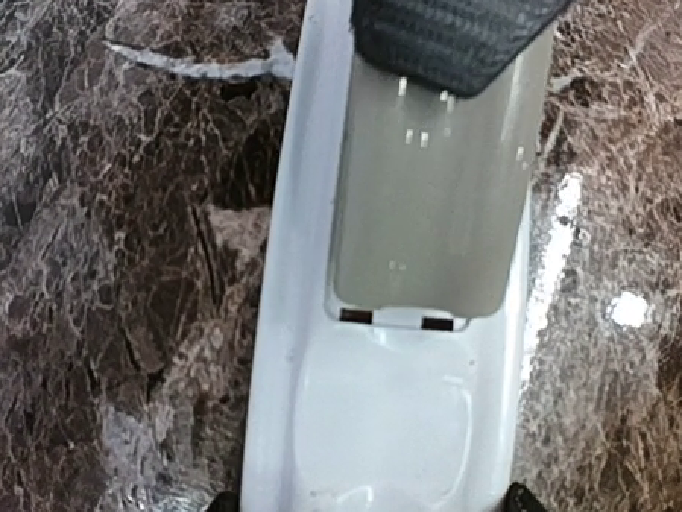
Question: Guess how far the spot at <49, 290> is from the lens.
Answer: About 10.7 cm.

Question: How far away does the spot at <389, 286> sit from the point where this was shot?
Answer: About 7.0 cm.

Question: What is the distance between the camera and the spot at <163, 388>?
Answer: About 10.3 cm.

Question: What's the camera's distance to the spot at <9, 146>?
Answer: About 11.3 cm.

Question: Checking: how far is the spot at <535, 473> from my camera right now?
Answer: About 10.0 cm.

